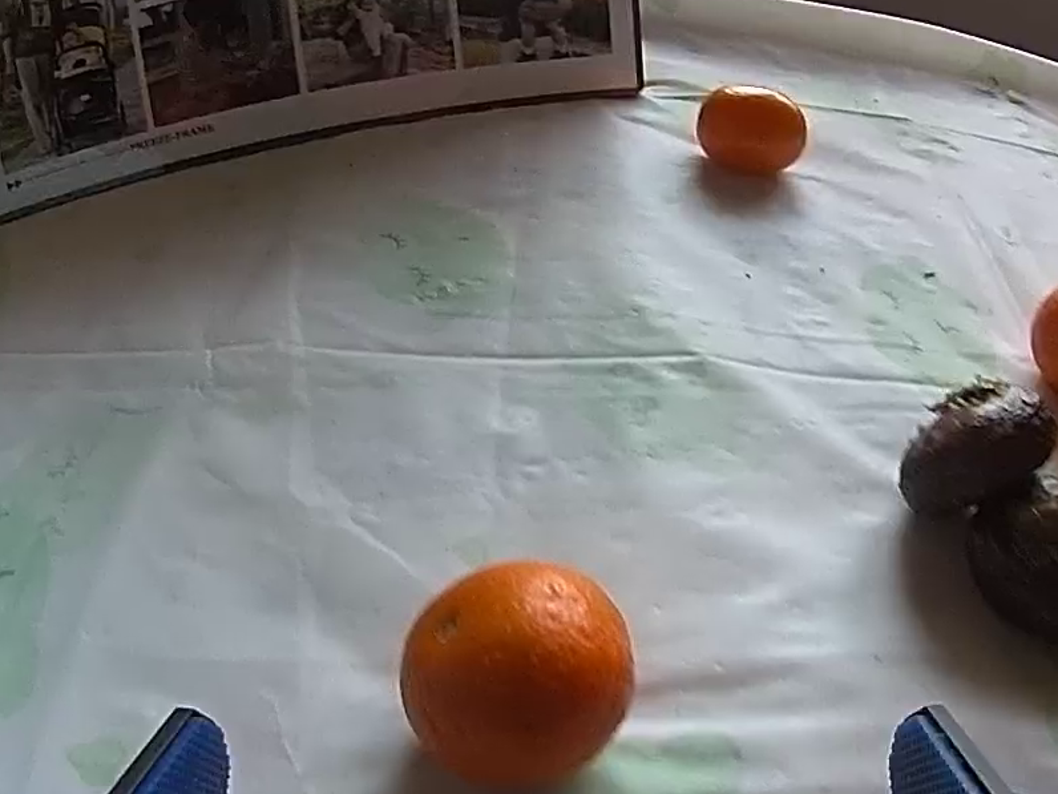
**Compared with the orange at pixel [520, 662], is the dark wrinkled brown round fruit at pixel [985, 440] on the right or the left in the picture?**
Right.

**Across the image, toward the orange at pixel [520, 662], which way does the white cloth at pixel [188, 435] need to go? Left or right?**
Right.

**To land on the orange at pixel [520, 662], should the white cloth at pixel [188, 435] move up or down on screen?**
Down.

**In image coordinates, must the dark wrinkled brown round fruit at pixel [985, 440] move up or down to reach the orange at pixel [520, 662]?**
Down.

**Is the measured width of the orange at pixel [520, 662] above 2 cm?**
Yes.

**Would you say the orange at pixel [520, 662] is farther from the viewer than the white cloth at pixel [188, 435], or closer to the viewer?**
Closer.

